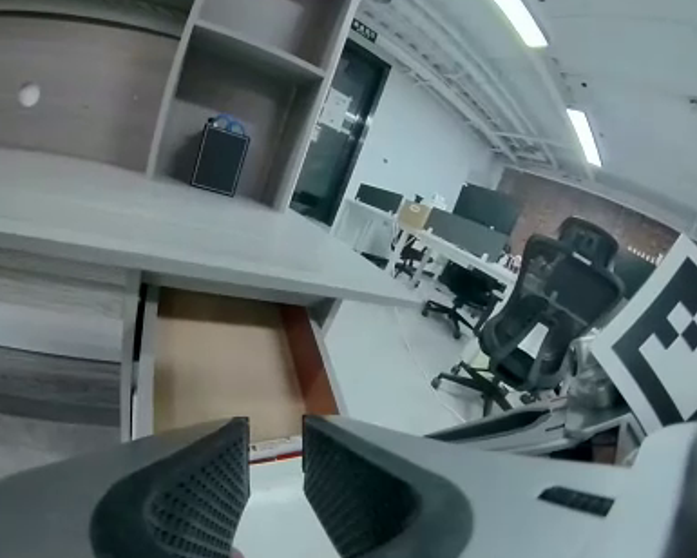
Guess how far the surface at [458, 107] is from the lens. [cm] ~377 cm
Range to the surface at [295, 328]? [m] ~0.33 m
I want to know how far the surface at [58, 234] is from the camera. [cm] ~11 cm
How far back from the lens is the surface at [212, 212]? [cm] ~31 cm
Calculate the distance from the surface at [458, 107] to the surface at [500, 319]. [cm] ~367 cm
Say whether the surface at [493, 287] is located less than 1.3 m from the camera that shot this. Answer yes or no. no
